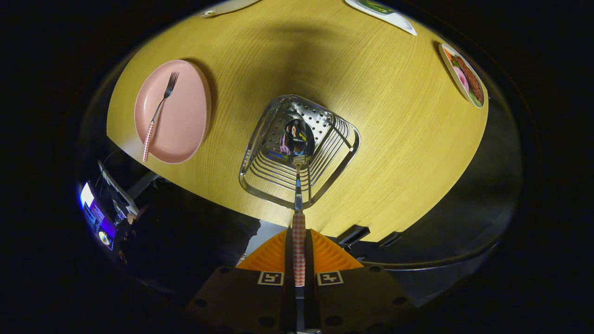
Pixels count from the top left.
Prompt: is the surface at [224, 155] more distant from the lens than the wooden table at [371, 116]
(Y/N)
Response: Y

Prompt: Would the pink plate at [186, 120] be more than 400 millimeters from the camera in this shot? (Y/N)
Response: N

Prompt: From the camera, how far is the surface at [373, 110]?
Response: 177 millimeters

